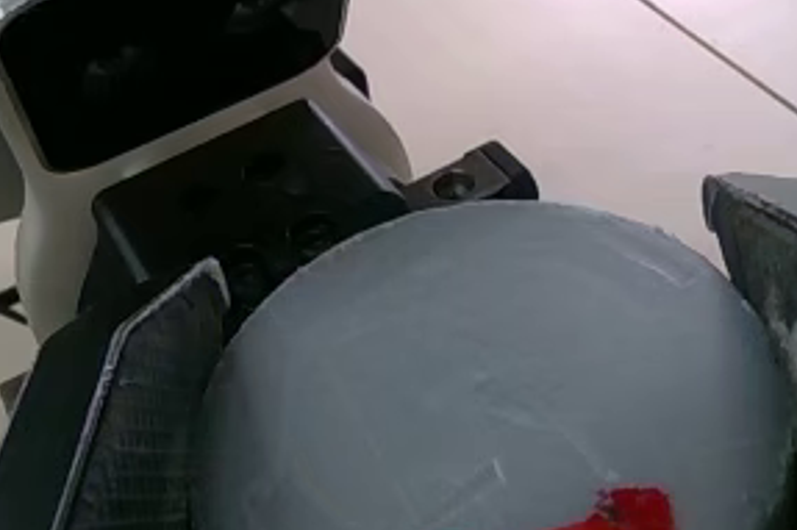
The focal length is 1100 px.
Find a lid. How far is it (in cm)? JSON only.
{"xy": [495, 464], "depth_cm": 8.2}
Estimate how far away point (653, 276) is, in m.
0.095
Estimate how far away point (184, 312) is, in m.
0.098
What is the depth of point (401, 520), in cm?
8.0
